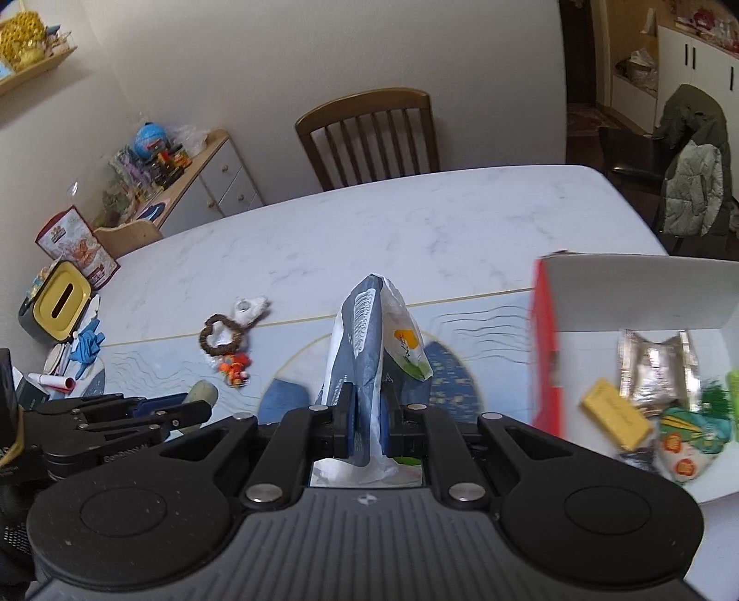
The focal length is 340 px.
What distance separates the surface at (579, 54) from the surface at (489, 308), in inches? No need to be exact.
Estimated: 116in.

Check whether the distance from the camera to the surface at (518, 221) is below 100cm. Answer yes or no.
yes

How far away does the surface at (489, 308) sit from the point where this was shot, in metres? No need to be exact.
About 0.38m from the camera.

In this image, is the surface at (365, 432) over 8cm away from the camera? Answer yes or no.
yes

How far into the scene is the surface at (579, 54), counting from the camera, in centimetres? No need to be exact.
Close to 181cm.

